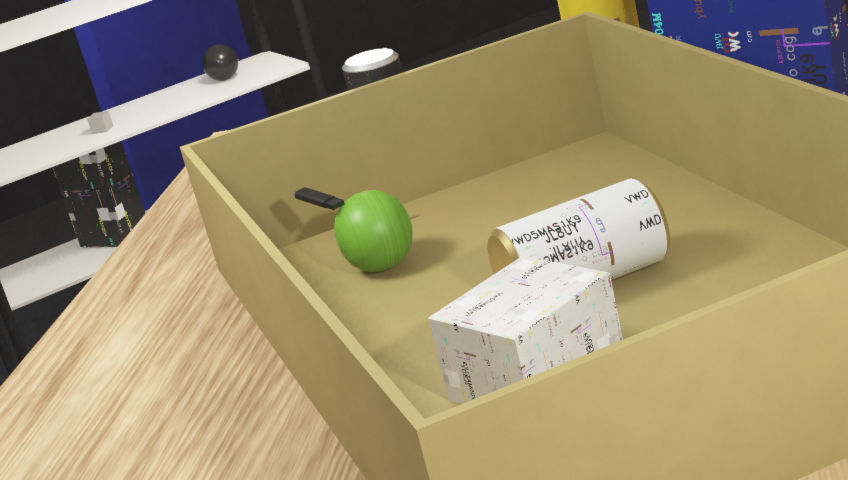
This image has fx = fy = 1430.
Looking through the camera, the box at (522, 325) is about 89.4 centimeters away.
The surface at (556, 425) is at a depth of 72.8 centimeters.
The USB stick at (318, 198) lies at roughly 117.7 centimeters from the camera.
The camera's distance to the can at (590, 232) comes out to 103.1 centimeters.
The surface at (399, 174) appears at a camera distance of 130.7 centimeters.
Seen from the camera, the surface at (845, 34) lies at a depth of 128.8 centimeters.
